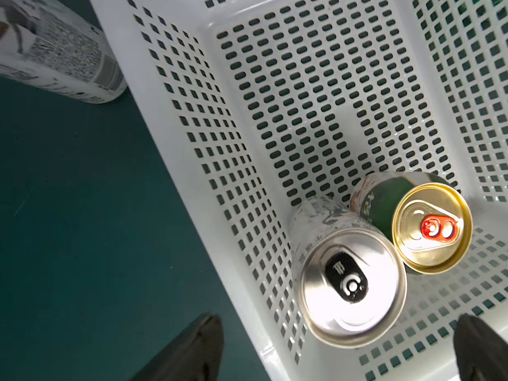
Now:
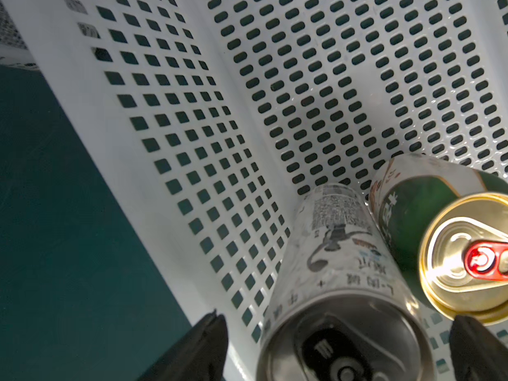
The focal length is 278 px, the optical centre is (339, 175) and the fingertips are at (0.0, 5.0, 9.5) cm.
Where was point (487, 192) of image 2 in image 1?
[433, 182]
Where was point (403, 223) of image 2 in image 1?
[380, 208]
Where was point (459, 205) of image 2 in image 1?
[415, 192]
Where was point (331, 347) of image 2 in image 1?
[343, 266]
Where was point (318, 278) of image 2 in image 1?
[333, 226]
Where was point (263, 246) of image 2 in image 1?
[268, 240]
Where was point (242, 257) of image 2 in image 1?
[256, 245]
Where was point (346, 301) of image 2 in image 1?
[352, 237]
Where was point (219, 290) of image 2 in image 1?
[244, 263]
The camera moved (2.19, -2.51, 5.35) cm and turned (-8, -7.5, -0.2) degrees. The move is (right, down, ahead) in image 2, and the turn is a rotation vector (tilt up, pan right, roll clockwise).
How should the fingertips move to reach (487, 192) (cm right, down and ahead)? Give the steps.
In image 1: (433, 182)
Lens distortion: small
With the camera's turn undone = (433, 182) rotated by (8, 7.5, 0.2) degrees = (477, 143)
Parallax in y = 143 - 192 = -49 px
Pixels from centre = 143 - 175 = -32 px
Depth = (focal length * move down - pixels from centre * move ahead) / parallax = (278 * (-2.51) - (-32) * 5.35) / (-49) = (-697.78 - (-171.2)) / (-49) = -526.58 / (-49) = 10.7 cm
Right of the camera = (x - centre x) * depth / focal length = (487 - 339) * 10.7 / 278 = 5.7 cm
Down from the camera = (y - centre y) * depth / focal length = (192 - 175) * 10.7 / 278 = 0.7 cm
Offset = (right, down, depth) - fingertips = (5.7, 0.7, 10.7) - (0.0, 5.0, 9.5) = (5.7, -4.3, 1.2) cm
Is that point where the fingertips would close? no
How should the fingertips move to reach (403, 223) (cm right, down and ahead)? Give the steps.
In image 1: (380, 208)
Lens distortion: small
With the camera's turn undone = (380, 208) rotated by (8, 7.5, 0.2) degrees = (418, 170)
Parallax in y = 170 - 223 = -53 px
Pixels from centre = 170 - 175 = -5 px
Depth = (focal length * move down - pixels from centre * move ahead) / parallax = (278 * (-2.51) - (-5) * 5.35) / (-53) = (-697.78 - (-26.75)) / (-53) = -671.03 / (-53) = 12.7 cm
Right of the camera ~ 2.9 cm
Down from the camera ~ 2.0 cm
Offset = (right, down, depth) - fingertips = (2.9, 2.0, 12.7) - (0.0, 5.0, 9.5) = (2.9, -3.0, 3.2) cm
Is that point where the fingertips would close? no
